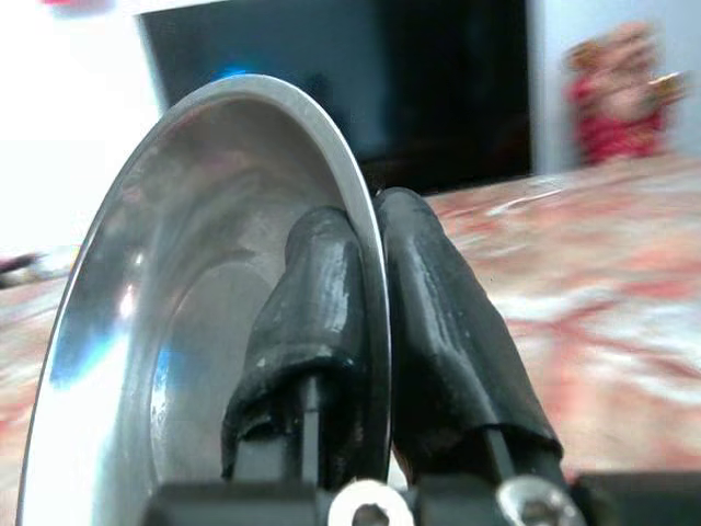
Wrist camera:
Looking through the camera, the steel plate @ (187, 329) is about 17.7 cm away.
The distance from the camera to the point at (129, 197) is 18.7 cm.
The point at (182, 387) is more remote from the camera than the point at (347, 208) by 8.8 cm.
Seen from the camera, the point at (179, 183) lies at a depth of 18.0 cm.
